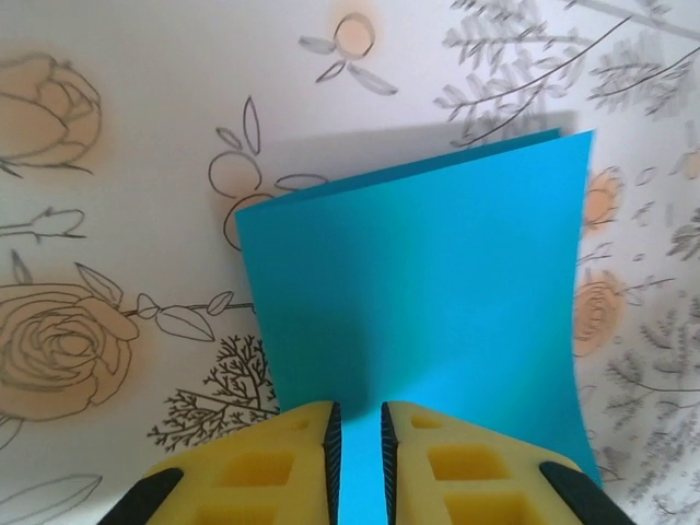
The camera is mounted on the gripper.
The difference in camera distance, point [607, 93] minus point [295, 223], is 37 mm.
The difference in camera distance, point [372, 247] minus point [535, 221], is -22 mm.
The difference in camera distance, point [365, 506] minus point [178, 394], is 24 mm.
